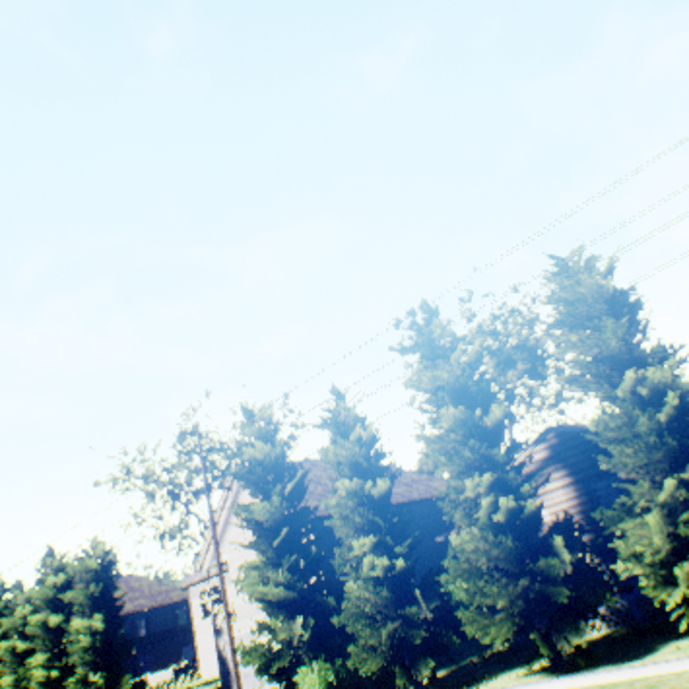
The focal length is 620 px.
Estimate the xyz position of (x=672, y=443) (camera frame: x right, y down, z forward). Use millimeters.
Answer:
(8562, 2489, 16780)

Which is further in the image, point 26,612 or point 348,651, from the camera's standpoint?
point 26,612

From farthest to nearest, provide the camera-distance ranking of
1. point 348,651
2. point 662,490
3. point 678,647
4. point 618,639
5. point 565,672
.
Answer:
point 348,651 → point 618,639 → point 565,672 → point 678,647 → point 662,490

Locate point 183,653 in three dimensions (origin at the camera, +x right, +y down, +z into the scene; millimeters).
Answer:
(-17814, 33503, 74627)

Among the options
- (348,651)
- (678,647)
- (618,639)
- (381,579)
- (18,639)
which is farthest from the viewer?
(18,639)

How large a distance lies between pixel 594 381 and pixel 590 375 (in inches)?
7.5

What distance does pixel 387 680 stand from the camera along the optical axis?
26015 mm

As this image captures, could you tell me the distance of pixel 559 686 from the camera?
17.1 metres

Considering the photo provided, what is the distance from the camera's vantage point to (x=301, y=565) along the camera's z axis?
1041 inches

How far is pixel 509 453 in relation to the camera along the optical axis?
821 inches

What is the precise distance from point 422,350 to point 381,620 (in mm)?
9713

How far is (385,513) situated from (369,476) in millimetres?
1463

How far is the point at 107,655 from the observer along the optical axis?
3892 centimetres

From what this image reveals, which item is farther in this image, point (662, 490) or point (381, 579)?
point (381, 579)

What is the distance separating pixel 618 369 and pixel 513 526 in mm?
5941

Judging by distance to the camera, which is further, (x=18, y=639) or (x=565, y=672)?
(x=18, y=639)

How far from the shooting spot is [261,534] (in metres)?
28.8

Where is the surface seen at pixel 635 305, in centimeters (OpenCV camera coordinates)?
(847, -119, 1809)

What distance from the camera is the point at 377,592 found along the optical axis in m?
23.3

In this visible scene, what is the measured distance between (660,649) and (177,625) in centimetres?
6731

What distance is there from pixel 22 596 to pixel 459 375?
1592 inches

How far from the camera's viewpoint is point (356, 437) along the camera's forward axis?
25468mm

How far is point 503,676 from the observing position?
70.1 feet
